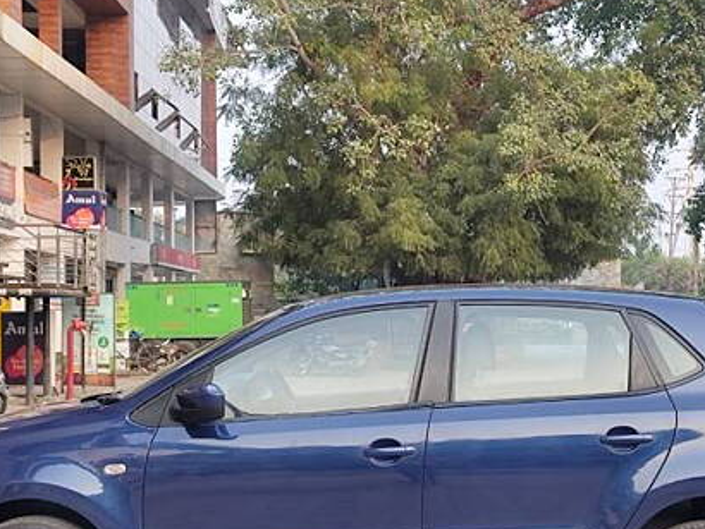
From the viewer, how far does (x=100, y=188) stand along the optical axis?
109 ft

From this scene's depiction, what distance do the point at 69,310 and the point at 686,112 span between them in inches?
583

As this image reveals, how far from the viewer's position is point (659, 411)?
468cm

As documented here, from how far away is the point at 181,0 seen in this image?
48.8 metres

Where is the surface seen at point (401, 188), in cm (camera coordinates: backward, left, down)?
(-2341, -102, -159)

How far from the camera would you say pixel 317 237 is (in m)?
25.5

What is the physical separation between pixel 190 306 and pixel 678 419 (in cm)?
2547

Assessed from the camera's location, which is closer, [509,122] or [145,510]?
[145,510]

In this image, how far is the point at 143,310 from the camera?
29726 mm

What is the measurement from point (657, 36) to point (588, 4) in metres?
3.25

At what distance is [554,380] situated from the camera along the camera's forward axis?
15.8 feet

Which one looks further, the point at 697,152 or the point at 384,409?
the point at 697,152

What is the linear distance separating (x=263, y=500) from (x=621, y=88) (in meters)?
20.1

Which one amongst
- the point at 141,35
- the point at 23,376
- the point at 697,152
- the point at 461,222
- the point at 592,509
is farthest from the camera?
the point at 141,35

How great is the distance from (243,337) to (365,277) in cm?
2288

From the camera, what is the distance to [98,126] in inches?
1286

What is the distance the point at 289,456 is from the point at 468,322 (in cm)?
99

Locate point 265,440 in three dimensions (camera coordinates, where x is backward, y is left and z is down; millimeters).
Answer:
(-4650, 363, 736)

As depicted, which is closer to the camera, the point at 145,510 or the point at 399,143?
the point at 145,510

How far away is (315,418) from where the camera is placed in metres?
4.72

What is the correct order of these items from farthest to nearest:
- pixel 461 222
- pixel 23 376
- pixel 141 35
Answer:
pixel 141 35 > pixel 461 222 > pixel 23 376

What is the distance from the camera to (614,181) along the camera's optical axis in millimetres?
23296

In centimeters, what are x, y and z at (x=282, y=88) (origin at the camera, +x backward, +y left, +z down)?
(-2455, 151, -382)
